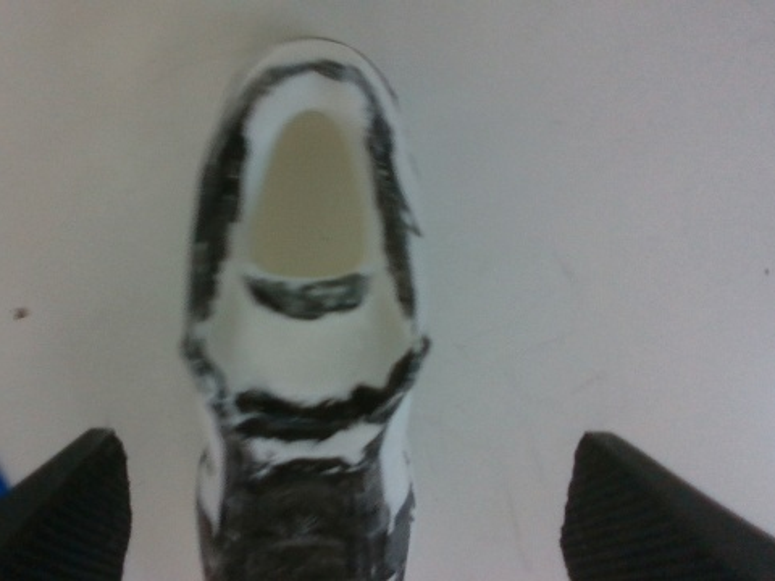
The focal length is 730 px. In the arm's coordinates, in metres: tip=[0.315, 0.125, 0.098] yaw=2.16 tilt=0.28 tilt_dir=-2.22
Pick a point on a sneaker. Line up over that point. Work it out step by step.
Sneaker: pixel (307, 323)
Where the gripper would land: (353, 433)
Offset right in the image ≈ -0.009 m
Offset up in the image ≈ 0.023 m
Image right, in the arm's axes = (cos(yaw), sin(yaw)) = (cos(2.16), sin(2.16)) = (-0.556, 0.831)
Image up, in the arm's axes = (-sin(yaw), cos(yaw)) = (-0.831, -0.556)
Move = offset right * image right + offset up * image up = -0.009 * (-0.556, 0.831) + 0.023 * (-0.831, -0.556) = (-0.014, -0.020) m
Target = tip + move = (0.315, 0.125) + (-0.014, -0.020) = (0.301, 0.105) m
Distance to move = sqrt((-0.014)^2 + (-0.020)^2) = 0.024 m
Lined up already (within 0.02 m)? 0.024 >= 0.02, so no
